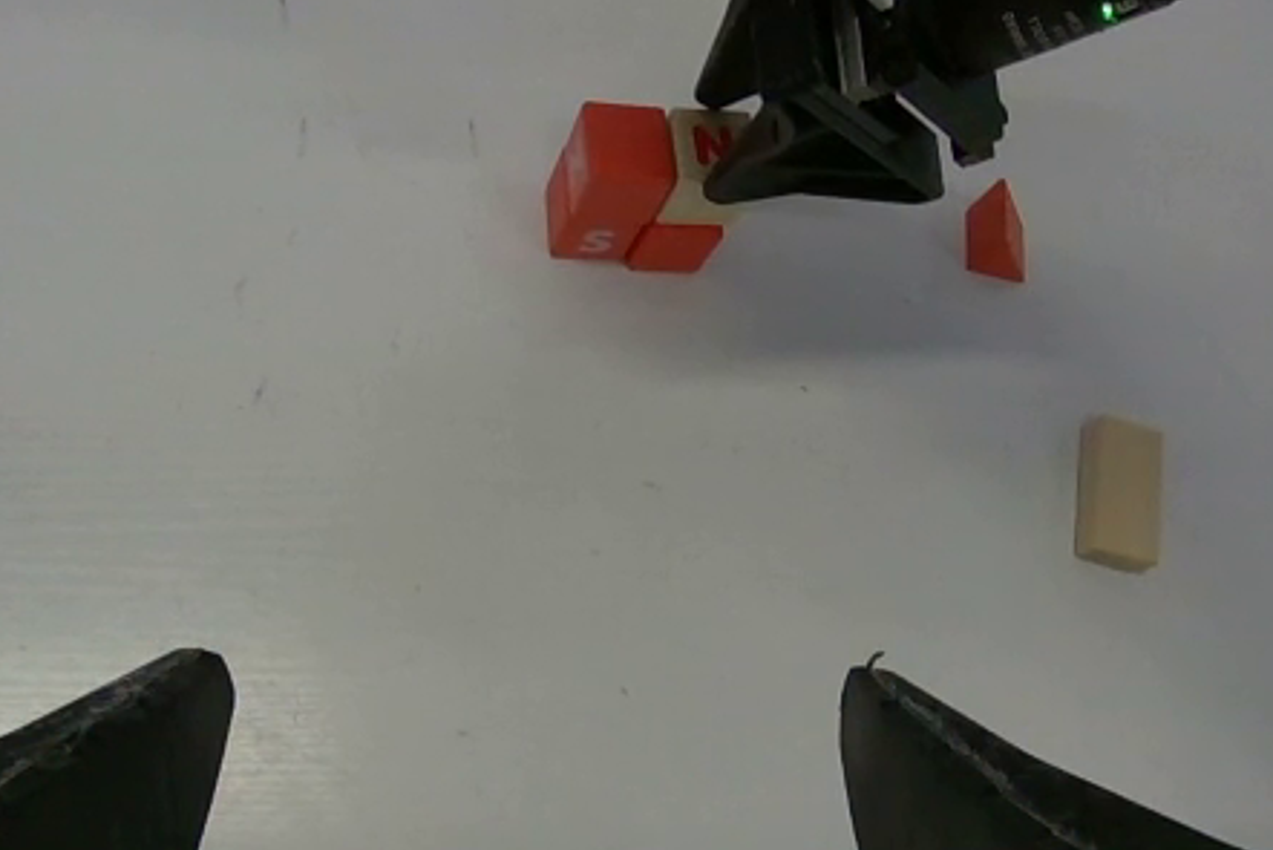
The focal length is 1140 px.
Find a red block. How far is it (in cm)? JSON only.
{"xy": [666, 246], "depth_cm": 42.3}
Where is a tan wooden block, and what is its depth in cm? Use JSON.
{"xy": [1121, 453], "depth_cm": 46.0}
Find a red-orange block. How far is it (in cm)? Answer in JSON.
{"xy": [614, 174], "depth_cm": 37.8}
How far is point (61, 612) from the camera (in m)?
0.357
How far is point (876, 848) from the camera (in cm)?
13.0
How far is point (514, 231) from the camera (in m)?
0.429
